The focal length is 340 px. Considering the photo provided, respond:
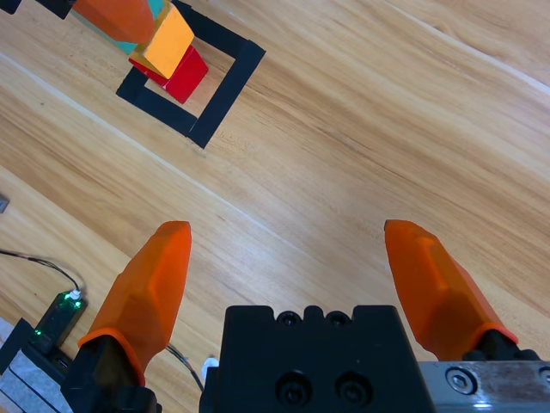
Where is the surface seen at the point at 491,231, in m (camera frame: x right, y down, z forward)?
(0.176, 0.014, 0.270)

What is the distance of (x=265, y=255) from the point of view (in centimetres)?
29.1

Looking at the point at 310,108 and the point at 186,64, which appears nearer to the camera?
the point at 186,64

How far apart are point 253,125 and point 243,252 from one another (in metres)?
0.111

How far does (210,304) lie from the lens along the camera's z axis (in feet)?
0.971

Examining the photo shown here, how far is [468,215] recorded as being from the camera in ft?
0.895

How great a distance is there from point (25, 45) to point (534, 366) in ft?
1.432

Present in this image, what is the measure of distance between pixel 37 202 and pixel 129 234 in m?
0.099

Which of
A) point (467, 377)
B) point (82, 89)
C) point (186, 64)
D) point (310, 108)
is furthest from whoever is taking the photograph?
point (82, 89)

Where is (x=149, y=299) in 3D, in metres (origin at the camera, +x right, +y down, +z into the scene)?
(-0.036, 0.025, 0.097)

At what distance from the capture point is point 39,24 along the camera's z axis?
321 millimetres

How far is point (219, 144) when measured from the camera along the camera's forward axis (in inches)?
11.74

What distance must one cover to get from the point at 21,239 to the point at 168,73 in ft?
0.714

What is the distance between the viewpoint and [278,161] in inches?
11.49

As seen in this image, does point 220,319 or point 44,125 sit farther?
point 44,125

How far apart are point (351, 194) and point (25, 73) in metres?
0.330

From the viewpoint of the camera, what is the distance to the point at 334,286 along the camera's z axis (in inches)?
11.18

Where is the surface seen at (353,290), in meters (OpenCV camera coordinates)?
(0.066, 0.064, 0.282)

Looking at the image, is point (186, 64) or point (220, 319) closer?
point (186, 64)

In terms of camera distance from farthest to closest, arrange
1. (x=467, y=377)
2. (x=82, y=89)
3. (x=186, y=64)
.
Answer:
(x=82, y=89), (x=186, y=64), (x=467, y=377)

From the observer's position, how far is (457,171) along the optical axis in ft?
0.900

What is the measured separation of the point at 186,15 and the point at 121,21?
0.513ft

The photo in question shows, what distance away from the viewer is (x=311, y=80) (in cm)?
29.0
